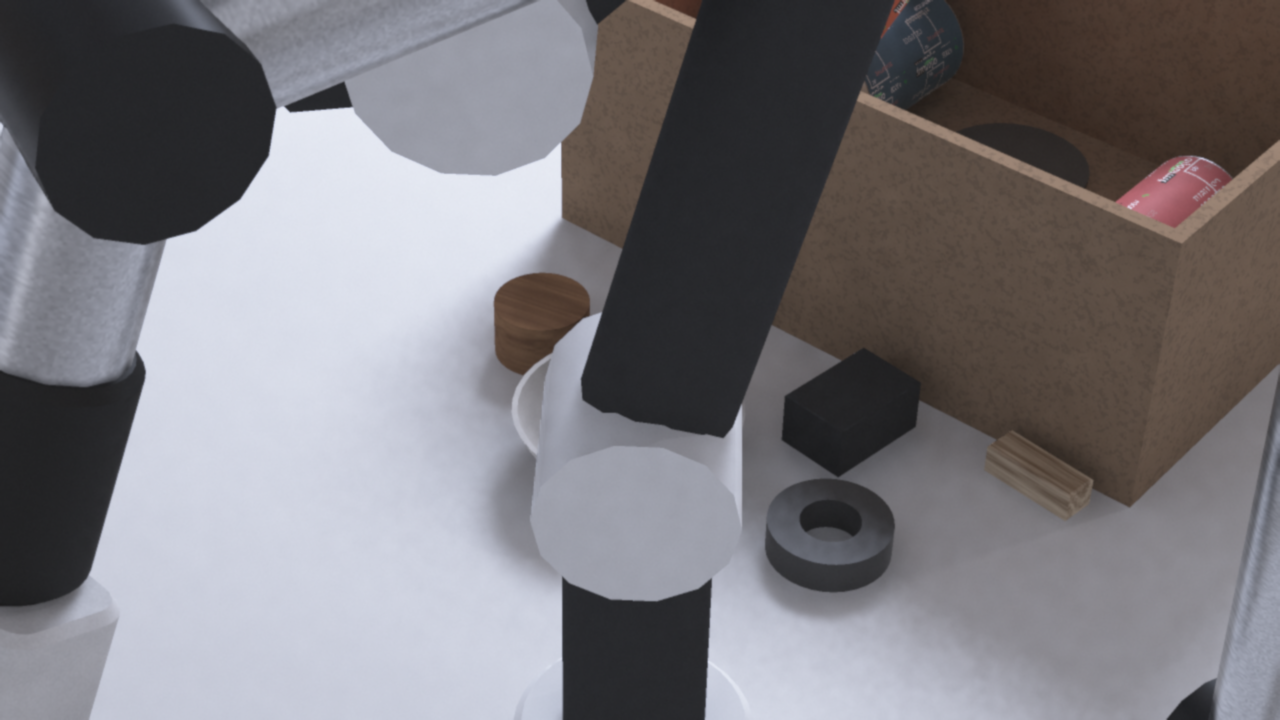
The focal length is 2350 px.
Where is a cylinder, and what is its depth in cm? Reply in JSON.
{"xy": [535, 317], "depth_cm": 129.8}
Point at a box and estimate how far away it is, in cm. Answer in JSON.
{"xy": [850, 411], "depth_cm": 124.0}
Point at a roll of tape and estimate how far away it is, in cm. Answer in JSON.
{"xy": [825, 557], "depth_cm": 117.1}
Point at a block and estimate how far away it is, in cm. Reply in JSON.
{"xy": [1038, 475], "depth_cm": 122.4}
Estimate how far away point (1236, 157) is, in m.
1.442
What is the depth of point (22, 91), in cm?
50.0
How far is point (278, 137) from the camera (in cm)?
149.8
